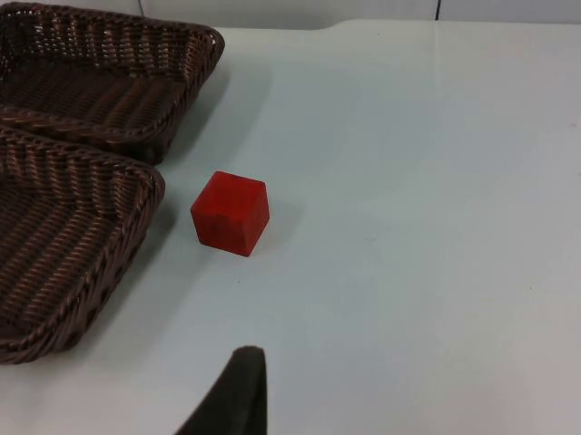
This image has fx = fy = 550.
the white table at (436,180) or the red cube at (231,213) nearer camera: red cube
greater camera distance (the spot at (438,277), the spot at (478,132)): spot at (478,132)
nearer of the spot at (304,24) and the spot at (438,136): spot at (438,136)
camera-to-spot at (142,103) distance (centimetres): 61
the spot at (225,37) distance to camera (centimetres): 72
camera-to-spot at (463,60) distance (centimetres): 66
